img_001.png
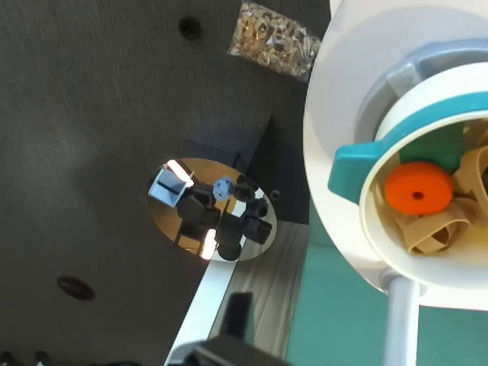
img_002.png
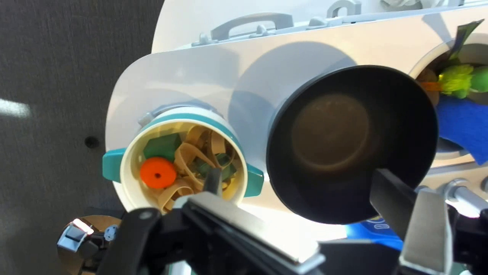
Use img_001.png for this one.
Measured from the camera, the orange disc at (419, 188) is 26 cm away.
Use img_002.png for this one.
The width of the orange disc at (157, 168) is 4 cm.
